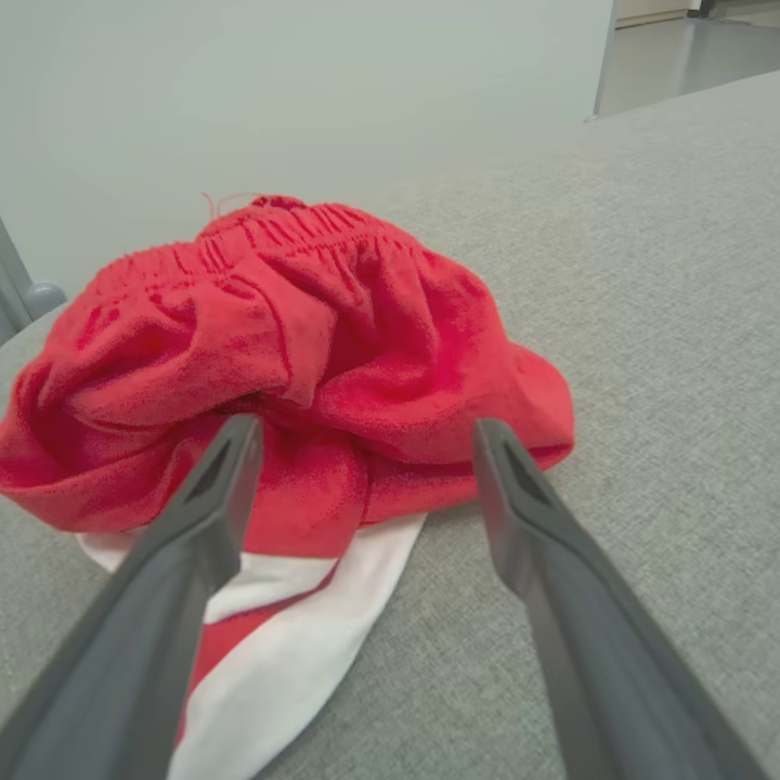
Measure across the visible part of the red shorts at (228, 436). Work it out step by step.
Actual size ≈ 12.2 cm
Opposite edges: (81, 294), (391, 593)
Size in the image = √((391 - 81)² + (593 - 294)²) = 431 px
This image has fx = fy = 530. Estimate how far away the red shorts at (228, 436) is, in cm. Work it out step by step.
Distance from the camera = focal length · actual size / size in the image = 530 · 12.2 / 431 = 15.0 cm
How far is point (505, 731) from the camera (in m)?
0.131
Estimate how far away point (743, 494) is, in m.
0.165
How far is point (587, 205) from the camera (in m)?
0.332
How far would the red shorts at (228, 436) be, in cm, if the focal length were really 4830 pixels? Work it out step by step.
Distance from the camera = focal length · actual size / size in the image = 4830 · 12.2 / 431 = 136.7 cm
